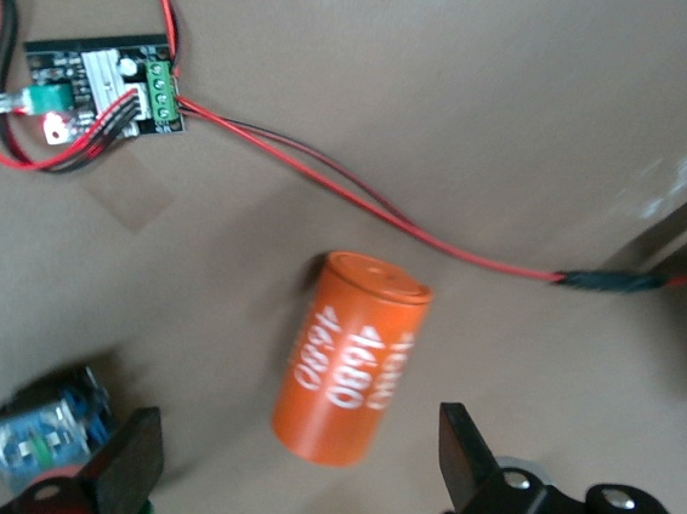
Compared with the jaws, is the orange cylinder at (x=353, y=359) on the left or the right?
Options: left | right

right

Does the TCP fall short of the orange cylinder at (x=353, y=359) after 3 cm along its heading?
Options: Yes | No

No

